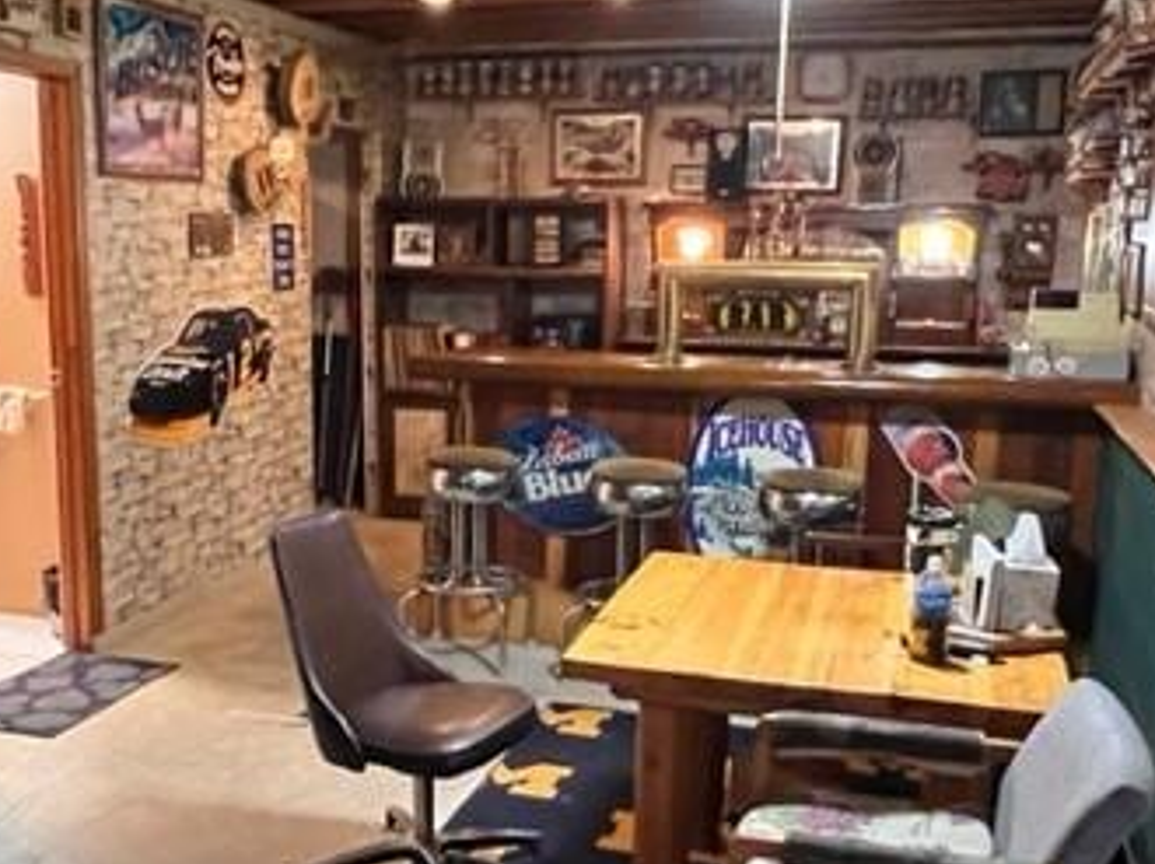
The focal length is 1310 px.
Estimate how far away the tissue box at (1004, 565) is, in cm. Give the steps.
Edge pixels: (1024, 511), (1024, 633)
Real size ≈ 26.3 cm
Size in pixels = 633 - 511 = 122 px
Distance from the camera = focal length * real size / size in pixels = 1310 * 26.3 / 122 = 282.4 cm
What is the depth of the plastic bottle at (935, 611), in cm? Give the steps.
Edge pixels: (937, 556), (925, 663)
Real size ≈ 22.7 cm
Size in pixels = sqrt((937 - 925)^2 + (663 - 556)^2) = 108 px
Distance from the camera = focal length * real size / size in pixels = 1310 * 22.7 / 108 = 275.3 cm
